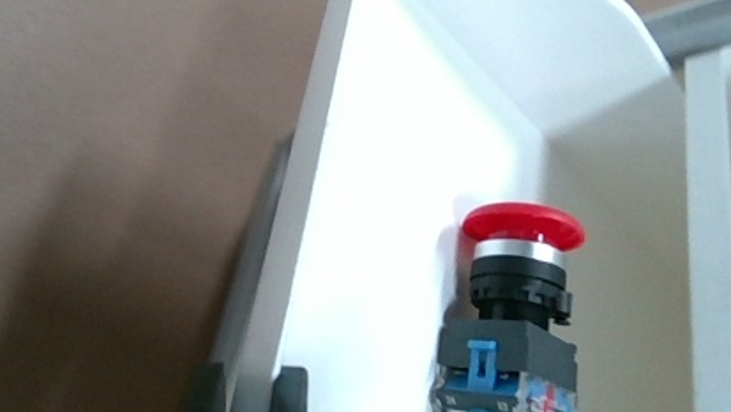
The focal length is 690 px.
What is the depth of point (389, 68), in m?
0.249
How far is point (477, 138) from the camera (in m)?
0.273
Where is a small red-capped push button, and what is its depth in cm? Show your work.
Position in the image: (509, 220)
Endpoints: (465, 218), (583, 230)
Span in pixels = √((583 − 465)² + (230 − 218)²) = 119 px
Real span ≈ 4.0 cm
Depth = focal length × real span ÷ span in pixels = 690 × 4.0 ÷ 119 = 23.2 cm
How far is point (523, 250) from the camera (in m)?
0.237
